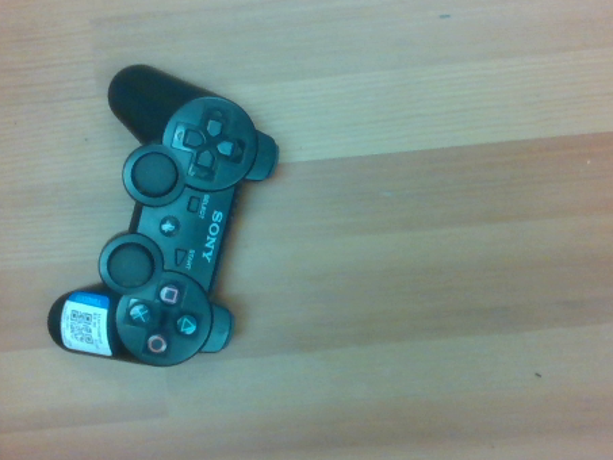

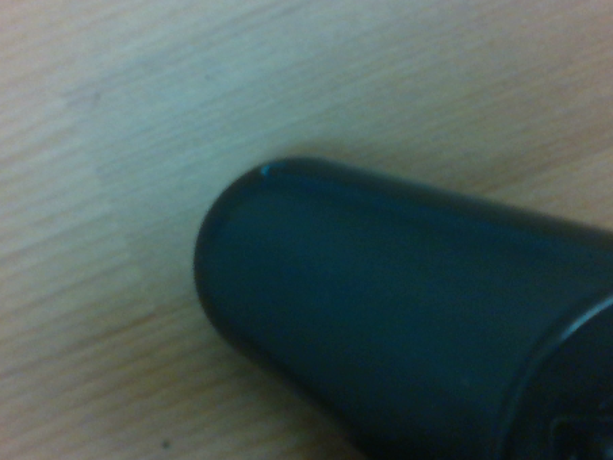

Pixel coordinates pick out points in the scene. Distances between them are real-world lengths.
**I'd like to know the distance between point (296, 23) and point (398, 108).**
2.3 cm

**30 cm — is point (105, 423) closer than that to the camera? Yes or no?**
Yes

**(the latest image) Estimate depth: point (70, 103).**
14.0 cm

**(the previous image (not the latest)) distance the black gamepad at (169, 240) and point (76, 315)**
5.5 cm

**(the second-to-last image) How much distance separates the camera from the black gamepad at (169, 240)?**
38.4 cm

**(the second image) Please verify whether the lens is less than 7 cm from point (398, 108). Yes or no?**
No

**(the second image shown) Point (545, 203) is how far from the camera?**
14.6 cm

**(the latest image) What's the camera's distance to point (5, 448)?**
14.5 cm

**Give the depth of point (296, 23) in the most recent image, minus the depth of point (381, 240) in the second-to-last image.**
-27.8 cm

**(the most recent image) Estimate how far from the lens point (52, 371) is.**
14.4 cm

